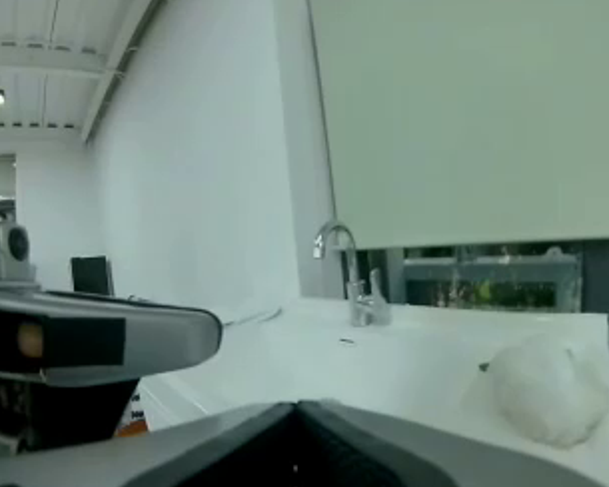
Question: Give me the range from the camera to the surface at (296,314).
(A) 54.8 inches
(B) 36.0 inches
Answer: (B)

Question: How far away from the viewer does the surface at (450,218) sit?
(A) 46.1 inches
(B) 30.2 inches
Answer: (B)

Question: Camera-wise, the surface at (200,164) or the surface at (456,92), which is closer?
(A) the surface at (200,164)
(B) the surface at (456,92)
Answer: (B)

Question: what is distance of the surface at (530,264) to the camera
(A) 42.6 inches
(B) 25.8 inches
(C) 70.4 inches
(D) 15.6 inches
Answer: (A)

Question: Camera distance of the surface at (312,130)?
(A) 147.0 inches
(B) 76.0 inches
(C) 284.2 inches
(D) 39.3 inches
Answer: (D)

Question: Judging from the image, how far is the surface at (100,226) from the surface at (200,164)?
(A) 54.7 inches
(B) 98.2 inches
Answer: (B)

